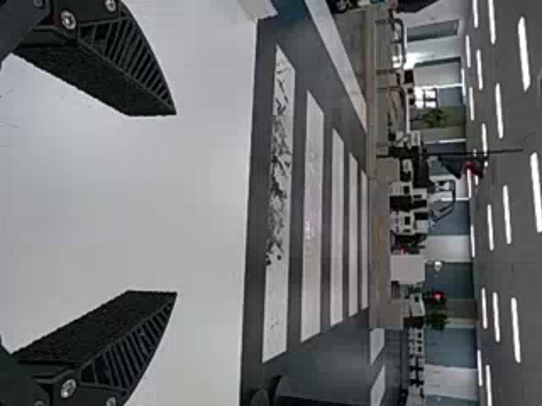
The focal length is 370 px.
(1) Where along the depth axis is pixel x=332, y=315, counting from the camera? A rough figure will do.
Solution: About 4.0 m.
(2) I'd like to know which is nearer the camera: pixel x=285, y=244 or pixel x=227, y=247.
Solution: Pixel x=227, y=247.
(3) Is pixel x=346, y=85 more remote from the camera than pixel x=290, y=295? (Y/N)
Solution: Y.
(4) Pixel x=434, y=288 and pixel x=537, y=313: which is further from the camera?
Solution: Pixel x=434, y=288.
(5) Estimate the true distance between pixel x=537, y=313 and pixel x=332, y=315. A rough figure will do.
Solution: About 4.0 m.
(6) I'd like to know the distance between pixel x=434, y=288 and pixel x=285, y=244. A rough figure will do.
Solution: About 12.2 m.
